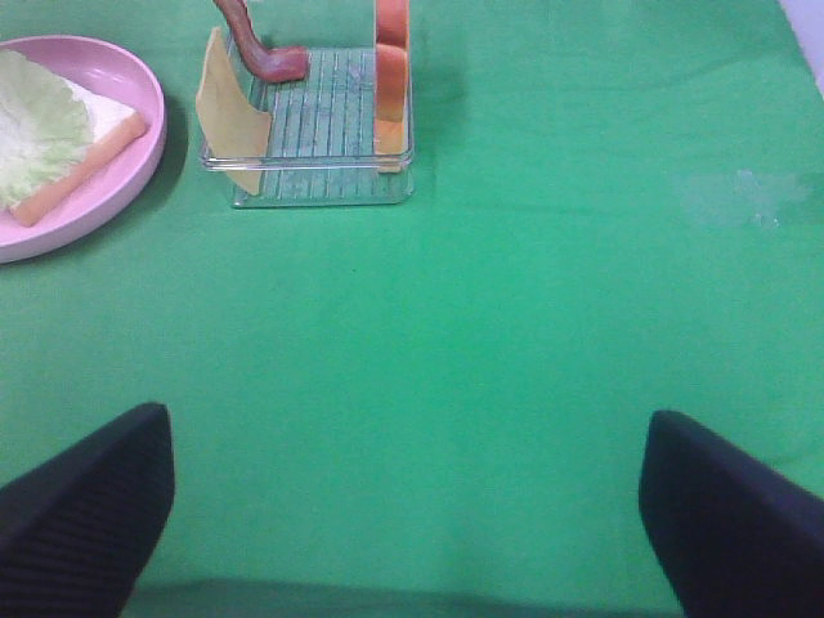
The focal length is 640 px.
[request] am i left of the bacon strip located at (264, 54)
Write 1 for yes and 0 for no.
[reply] 0
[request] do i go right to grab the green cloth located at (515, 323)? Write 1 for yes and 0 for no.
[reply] 1
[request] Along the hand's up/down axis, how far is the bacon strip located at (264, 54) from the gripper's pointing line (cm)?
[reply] up: 6.1
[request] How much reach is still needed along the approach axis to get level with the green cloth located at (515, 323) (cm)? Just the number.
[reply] 24.0
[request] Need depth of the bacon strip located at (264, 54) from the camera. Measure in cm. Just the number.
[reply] 49.1
